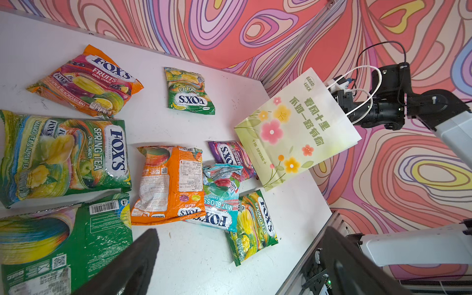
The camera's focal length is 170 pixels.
1. The green snack packet at (x=189, y=98) doesn't move, so does the orange packet at (x=171, y=186) have to travel farther from the camera or closer to the camera to get to it? Format: JSON
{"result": "farther"}
2. Which way in the frame, right or left, does the paper bag at (x=300, y=129) need to be nudged to align with the gripper? Format: JSON
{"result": "left"}
3. Which horizontal direction, as seen in the wrist camera image, should the green snack packet at (x=189, y=98) be moved so it's aligned with the gripper? Format: JSON
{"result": "right"}
4. Seen in this image, does the gripper lie right or left of the orange packet at (x=171, y=186)? Format: JSON
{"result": "right"}
5. Tell me whether the orange packet at (x=171, y=186) needs to go down or up in the image to reach the paper bag at (x=300, y=129). Format: JSON
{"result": "up"}
6. After a forward step of 20 inches, would the gripper's fingertips sit short of the paper bag at (x=300, y=129)? Format: JSON
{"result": false}
